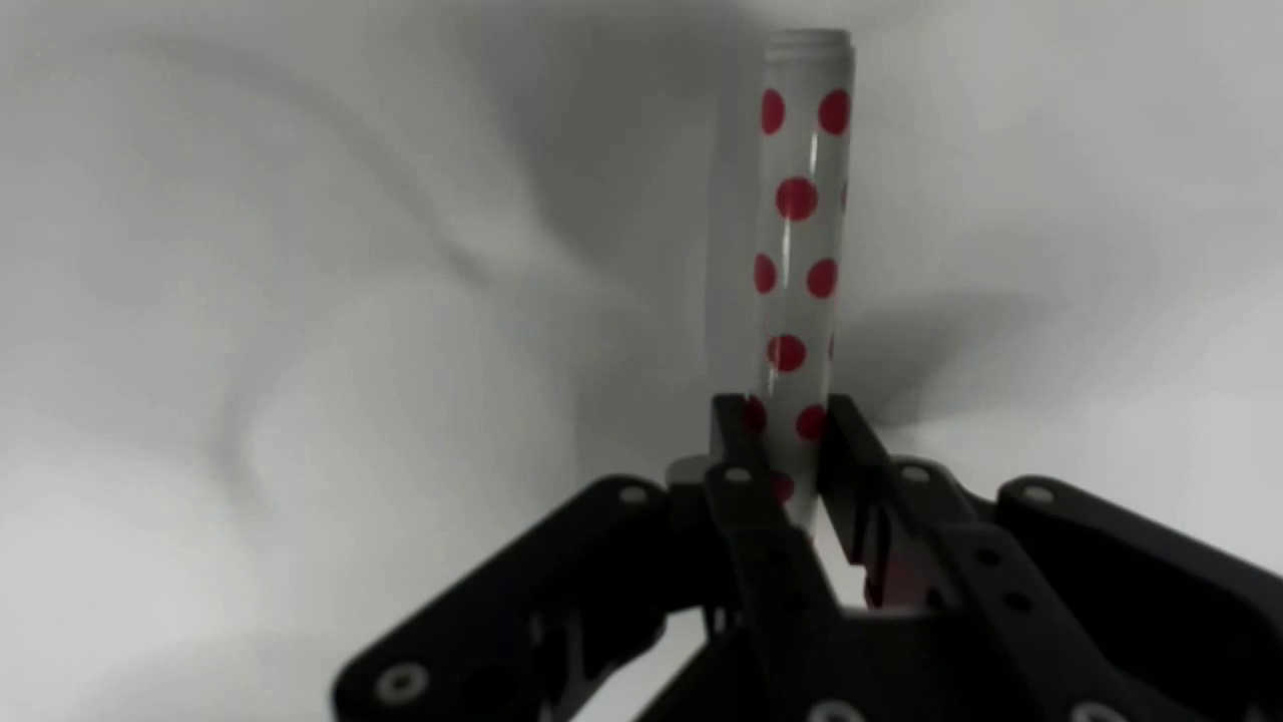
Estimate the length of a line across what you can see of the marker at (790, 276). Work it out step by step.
Real size ≈ 1.6 cm
Edges: (754, 274), (838, 279)
Size in the image = √((838 - 754)² + (279 - 274)²) = 84 px
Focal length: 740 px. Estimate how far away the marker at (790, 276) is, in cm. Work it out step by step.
Depth = focal length · real size / size in the image = 740 · 1.6 / 84 = 14.1 cm
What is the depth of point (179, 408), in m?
0.189
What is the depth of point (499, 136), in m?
0.164
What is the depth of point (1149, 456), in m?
0.179
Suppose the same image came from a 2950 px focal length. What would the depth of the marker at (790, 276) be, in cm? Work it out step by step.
Depth = focal length · real size / size in the image = 2950 · 1.6 / 84 = 56.2 cm
